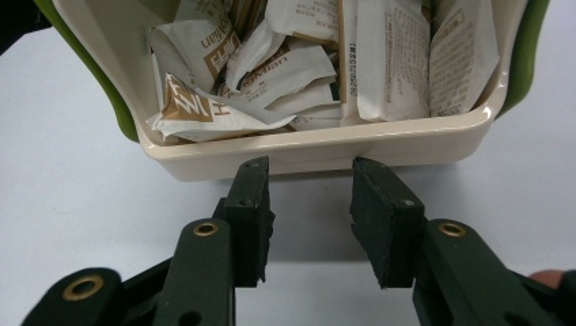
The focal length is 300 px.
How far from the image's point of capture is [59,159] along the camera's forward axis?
0.239 meters

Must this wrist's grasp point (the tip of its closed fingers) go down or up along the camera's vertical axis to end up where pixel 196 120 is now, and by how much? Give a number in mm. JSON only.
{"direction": "up", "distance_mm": 22}

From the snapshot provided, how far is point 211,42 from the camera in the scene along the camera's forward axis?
0.489ft

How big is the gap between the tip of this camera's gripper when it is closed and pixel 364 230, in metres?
0.031

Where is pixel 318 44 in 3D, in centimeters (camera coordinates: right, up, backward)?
(1.4, 5.3, -13.2)

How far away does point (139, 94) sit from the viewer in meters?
0.119

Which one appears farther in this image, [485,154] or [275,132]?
[485,154]

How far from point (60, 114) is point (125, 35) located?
8.90 inches

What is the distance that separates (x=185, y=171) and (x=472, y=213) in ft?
0.417

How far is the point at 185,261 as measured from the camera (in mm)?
59

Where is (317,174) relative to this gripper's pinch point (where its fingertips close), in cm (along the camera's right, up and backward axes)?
(0.8, 0.0, -5.6)

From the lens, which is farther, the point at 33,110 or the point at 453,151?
the point at 33,110

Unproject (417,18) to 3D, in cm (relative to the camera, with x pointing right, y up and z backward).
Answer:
(5.5, 6.1, -12.3)

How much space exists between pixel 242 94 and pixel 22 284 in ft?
0.573

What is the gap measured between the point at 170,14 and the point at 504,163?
0.180 m

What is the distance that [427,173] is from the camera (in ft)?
0.498

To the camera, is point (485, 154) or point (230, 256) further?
point (485, 154)

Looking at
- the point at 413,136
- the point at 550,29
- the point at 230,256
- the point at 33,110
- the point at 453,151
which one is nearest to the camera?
the point at 230,256

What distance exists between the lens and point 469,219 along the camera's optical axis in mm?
133

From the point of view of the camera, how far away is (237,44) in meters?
0.165

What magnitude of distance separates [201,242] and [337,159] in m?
0.053

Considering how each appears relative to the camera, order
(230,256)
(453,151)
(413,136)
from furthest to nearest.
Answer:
1. (453,151)
2. (413,136)
3. (230,256)

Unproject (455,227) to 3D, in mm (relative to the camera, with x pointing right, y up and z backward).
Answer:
(40, -15, -69)

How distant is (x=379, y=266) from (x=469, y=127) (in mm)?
54

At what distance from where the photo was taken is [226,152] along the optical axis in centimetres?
9.6

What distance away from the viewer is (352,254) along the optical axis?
137 mm

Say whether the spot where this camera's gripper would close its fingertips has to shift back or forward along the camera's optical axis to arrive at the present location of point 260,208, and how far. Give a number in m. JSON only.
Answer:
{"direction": "back", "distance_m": 0.038}
